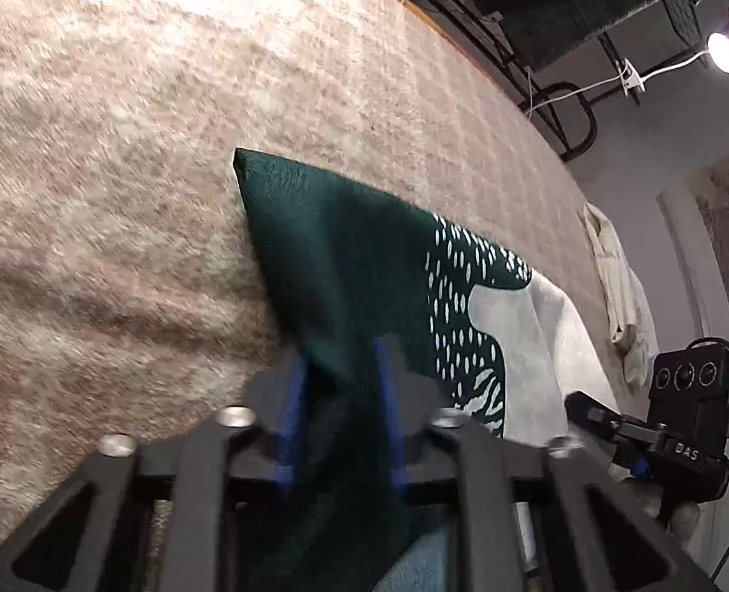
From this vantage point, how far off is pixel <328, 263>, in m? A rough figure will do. 0.13 m.
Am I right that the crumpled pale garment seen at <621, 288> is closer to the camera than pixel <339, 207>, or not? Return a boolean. False
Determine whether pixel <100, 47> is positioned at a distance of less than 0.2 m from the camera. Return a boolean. True
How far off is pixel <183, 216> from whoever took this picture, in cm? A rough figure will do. 11 cm.
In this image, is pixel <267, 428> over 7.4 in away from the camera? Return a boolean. False
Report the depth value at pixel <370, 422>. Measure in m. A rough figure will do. 0.12 m.
